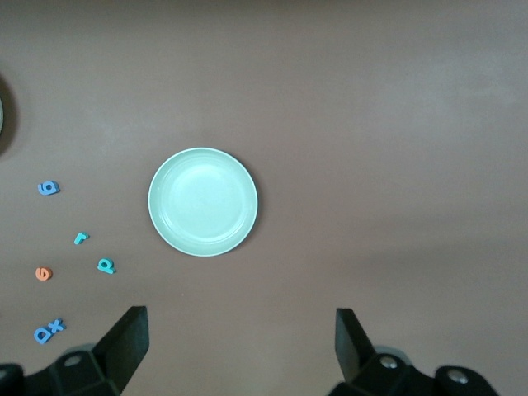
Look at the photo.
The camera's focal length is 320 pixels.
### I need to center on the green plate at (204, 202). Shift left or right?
It's left for the green plate.

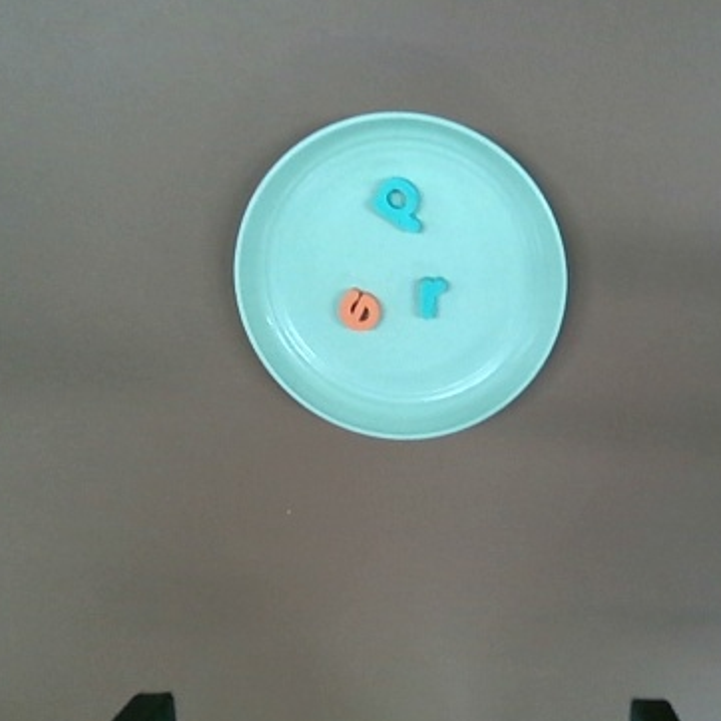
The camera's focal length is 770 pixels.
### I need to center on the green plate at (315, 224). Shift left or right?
It's left for the green plate at (315, 224).

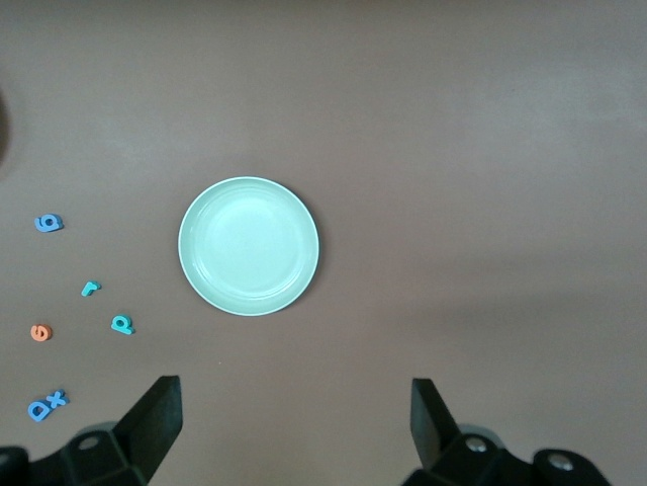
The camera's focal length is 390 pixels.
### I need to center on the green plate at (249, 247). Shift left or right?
It's left for the green plate.

